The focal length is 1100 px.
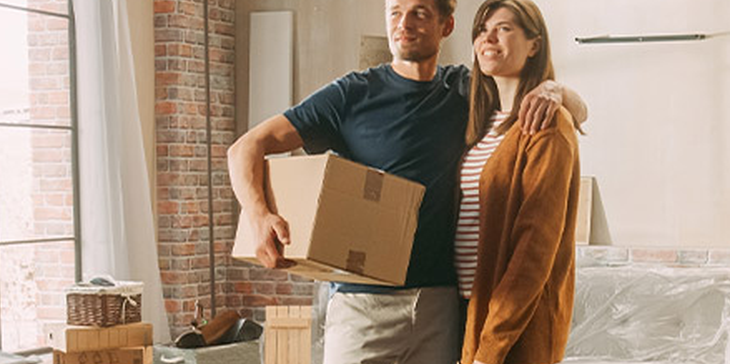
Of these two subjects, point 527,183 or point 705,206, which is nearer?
point 527,183

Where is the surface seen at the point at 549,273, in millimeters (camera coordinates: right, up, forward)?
(424, -210, 2542)

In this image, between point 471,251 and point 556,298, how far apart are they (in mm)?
223

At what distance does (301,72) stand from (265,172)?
10.9 ft

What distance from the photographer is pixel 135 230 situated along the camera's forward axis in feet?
16.6

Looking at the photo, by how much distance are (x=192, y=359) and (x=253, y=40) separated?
265 centimetres

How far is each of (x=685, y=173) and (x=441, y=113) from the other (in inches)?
113

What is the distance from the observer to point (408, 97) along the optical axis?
2.70m

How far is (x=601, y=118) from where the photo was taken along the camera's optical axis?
539 centimetres

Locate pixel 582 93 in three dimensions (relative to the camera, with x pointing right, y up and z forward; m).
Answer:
(1.07, 0.43, 5.42)

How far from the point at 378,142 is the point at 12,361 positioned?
2.27 m

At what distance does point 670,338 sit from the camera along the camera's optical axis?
4958mm

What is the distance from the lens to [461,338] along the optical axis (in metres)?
2.68

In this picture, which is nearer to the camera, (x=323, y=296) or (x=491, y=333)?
(x=491, y=333)

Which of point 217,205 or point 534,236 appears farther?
point 217,205

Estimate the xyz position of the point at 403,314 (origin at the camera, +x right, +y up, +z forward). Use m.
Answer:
(0.09, -0.31, 2.61)

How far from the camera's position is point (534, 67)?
2.65m

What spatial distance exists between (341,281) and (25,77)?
4112 millimetres

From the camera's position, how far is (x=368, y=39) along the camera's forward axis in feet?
18.9

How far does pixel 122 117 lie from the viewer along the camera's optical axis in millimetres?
5020

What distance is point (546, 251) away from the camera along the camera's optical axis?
250 centimetres
